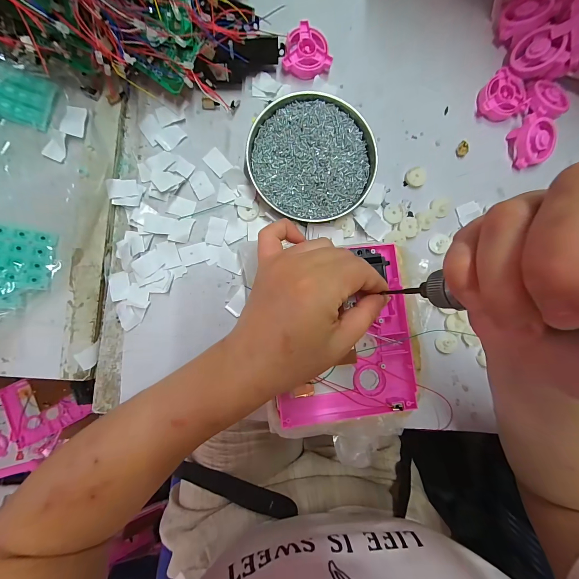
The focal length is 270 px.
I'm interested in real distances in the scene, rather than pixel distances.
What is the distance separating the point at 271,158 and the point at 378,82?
0.551ft

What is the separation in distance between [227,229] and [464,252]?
237 millimetres

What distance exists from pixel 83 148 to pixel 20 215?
0.090 metres

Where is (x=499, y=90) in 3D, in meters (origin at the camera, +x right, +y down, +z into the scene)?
(0.245, -0.232, 0.316)

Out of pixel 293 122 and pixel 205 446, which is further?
pixel 205 446

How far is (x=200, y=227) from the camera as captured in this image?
0.296 meters

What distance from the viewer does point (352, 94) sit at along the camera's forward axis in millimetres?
317

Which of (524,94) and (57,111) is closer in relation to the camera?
(57,111)

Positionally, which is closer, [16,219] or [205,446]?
[16,219]

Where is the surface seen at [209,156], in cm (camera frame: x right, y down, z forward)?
(-8.8, -14.6, 29.8)

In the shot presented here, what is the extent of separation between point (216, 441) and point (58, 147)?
37.5cm

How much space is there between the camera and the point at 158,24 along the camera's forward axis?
247 mm

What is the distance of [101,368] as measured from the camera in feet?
0.926

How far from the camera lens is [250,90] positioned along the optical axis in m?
0.305

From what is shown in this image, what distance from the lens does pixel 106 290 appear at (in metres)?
0.284

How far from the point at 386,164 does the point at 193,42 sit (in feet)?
0.760

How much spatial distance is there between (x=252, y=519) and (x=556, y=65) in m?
0.621

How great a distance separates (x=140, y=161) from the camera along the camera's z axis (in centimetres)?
29.1

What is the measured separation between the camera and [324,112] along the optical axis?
11.46 inches

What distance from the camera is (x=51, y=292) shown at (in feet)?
0.886

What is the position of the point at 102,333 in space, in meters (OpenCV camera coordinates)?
(-0.196, 0.046, 0.284)
